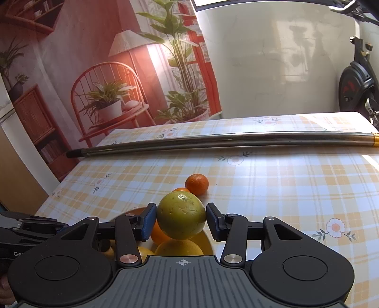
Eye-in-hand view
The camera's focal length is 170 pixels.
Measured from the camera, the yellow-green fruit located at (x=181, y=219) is 125 mm away.
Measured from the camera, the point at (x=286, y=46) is 888 mm away.
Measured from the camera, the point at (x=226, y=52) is 1077 mm away.
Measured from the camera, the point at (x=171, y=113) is 1085 mm away.
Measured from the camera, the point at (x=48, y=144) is 823 mm away.
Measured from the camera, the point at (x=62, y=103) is 768 mm away.
